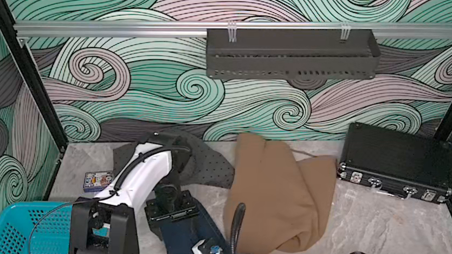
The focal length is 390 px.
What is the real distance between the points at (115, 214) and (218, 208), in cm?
52.4
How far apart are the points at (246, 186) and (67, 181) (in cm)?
52.1
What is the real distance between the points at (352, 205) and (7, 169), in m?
0.91
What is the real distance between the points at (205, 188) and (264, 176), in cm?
17.3
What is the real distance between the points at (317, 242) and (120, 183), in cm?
57.3
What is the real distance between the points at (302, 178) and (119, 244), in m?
0.66
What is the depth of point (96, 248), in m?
0.60
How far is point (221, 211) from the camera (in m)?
1.07
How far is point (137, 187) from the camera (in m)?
0.64
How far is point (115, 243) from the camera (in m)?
0.58
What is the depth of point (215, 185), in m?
1.13
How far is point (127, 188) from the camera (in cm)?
62.9
